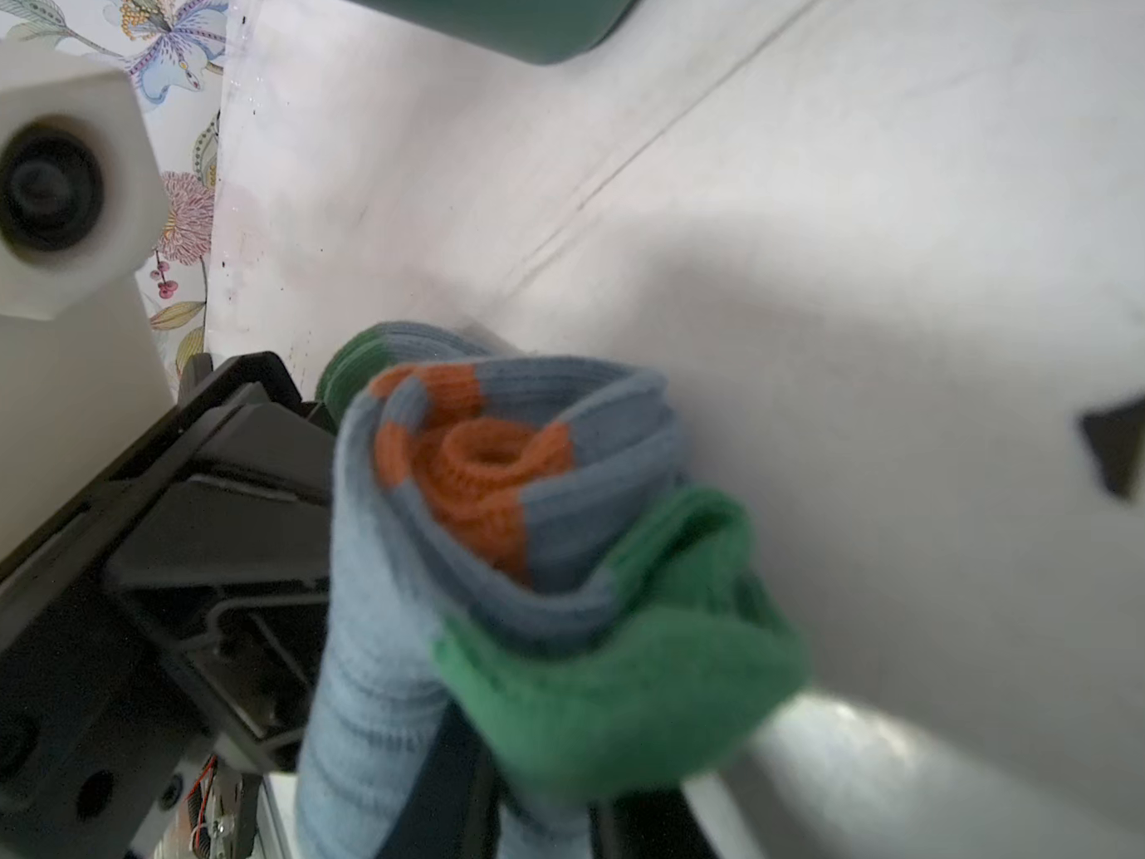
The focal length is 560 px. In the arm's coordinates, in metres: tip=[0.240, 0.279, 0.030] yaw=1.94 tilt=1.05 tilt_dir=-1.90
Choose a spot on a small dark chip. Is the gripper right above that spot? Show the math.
Small dark chip: at (1121, 443)
Spot straight below the gripper: (617, 639)
Error right in the picture ≈ 0.071 m
Error up in the picture ≈ 0.037 m
Picture right, in the arm's axes = (cos(yaw), sin(yaw)) = (cos(1.94), sin(1.94)) = (-0.361, 0.933)
Picture up, in the arm's axes = (-sin(yaw), cos(yaw)) = (-0.933, -0.361)
Move = error right · picture right + error up · picture up = 0.071 · (-0.361, 0.933) + 0.037 · (-0.933, -0.361) = (-0.060, 0.053) m
New position = tip + move = (0.240, 0.279) + (-0.060, 0.053) = (0.180, 0.332) m
Distance to move = √((-0.060)² + 0.053²) = 0.080 m
Lined up (within 0.02 m)? 0.080 ≥ 0.02, so no
